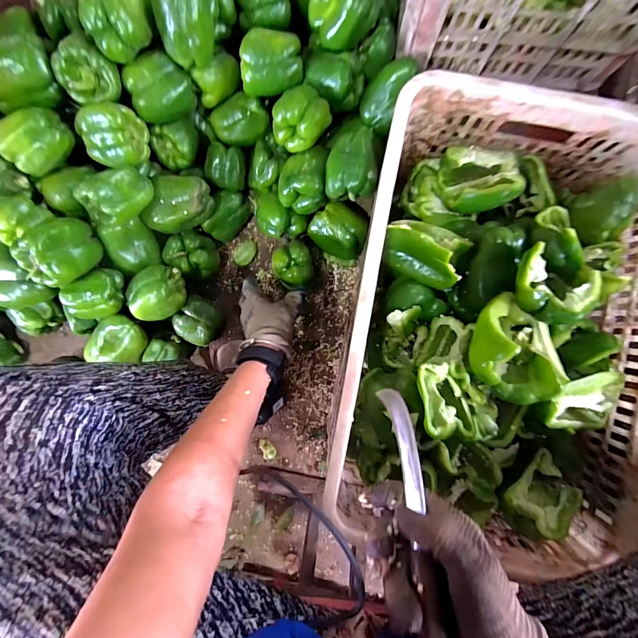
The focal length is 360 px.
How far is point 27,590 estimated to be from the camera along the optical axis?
9.87 inches

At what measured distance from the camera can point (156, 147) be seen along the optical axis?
1.930 feet

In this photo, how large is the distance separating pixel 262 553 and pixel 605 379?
0.628 m

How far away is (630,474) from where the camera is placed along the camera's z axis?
0.404 metres

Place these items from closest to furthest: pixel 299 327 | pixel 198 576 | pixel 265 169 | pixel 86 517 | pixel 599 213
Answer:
pixel 198 576 < pixel 86 517 < pixel 599 213 < pixel 265 169 < pixel 299 327

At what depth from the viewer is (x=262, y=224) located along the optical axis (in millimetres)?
614

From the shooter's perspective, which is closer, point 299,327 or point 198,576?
point 198,576

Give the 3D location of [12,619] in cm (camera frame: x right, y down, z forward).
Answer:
(-21.1, 20.7, 24.6)

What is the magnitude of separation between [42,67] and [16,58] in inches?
1.08

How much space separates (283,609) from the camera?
0.305m

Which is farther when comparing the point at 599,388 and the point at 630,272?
the point at 630,272

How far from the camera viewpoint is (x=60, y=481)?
0.923 feet

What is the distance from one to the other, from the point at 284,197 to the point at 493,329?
0.372m

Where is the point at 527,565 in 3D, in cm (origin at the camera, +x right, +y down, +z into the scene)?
(22.8, 27.0, 39.1)

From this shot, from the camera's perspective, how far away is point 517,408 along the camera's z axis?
0.440 meters

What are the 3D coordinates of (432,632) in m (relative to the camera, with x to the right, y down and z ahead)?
(0.079, 0.217, 0.248)

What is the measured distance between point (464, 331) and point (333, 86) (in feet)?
1.336

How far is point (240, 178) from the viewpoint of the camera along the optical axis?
618 millimetres

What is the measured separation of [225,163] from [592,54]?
0.571 metres

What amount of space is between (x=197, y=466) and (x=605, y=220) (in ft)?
1.819

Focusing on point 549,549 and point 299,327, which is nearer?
point 549,549

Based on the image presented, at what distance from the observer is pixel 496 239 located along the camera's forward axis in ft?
1.451

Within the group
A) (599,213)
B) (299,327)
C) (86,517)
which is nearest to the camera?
(86,517)
